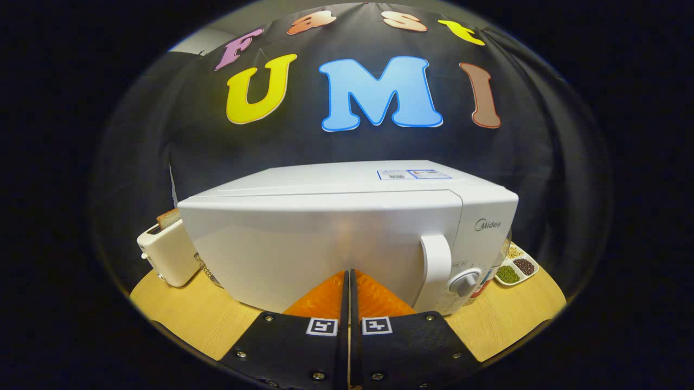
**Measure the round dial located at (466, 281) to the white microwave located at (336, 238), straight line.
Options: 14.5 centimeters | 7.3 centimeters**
14.5 centimeters

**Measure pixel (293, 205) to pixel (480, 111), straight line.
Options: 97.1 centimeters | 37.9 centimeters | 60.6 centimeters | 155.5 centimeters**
60.6 centimeters

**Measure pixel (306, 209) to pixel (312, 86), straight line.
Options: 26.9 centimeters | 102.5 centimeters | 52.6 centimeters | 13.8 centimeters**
52.6 centimeters

